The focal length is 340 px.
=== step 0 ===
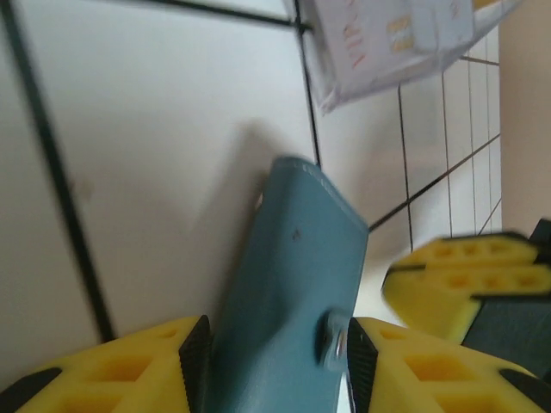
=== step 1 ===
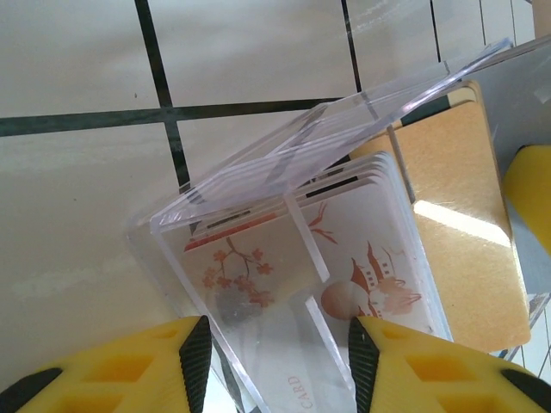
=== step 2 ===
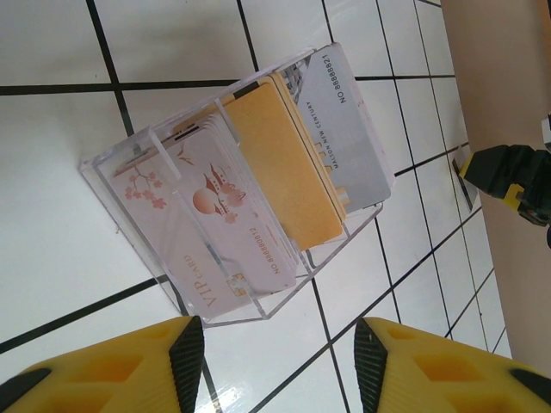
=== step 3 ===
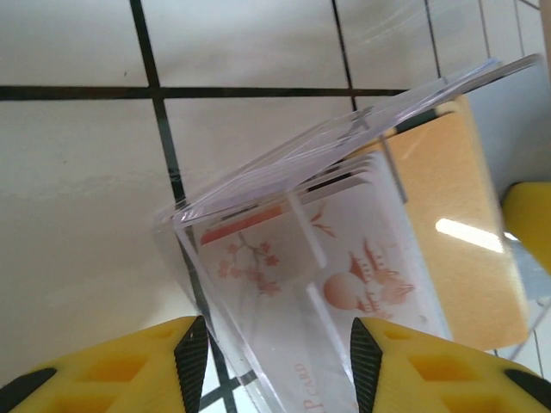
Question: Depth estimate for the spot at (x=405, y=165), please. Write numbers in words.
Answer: one hundred four millimetres

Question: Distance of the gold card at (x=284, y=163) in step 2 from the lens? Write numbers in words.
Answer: one hundred sixty-six millimetres

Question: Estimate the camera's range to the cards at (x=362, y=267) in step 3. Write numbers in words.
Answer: ninety-five millimetres

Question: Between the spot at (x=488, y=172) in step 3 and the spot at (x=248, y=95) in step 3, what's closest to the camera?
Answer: the spot at (x=488, y=172) in step 3

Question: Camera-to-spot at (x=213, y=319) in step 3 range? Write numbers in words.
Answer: one hundred twelve millimetres

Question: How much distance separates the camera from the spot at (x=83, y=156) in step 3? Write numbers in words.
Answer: ninety-three millimetres

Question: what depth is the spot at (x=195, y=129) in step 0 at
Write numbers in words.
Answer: one hundred millimetres

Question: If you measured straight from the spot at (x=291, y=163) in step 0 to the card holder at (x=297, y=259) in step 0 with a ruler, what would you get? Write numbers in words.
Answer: twenty-nine millimetres

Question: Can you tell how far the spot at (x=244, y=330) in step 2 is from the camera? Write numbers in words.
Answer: two hundred nine millimetres

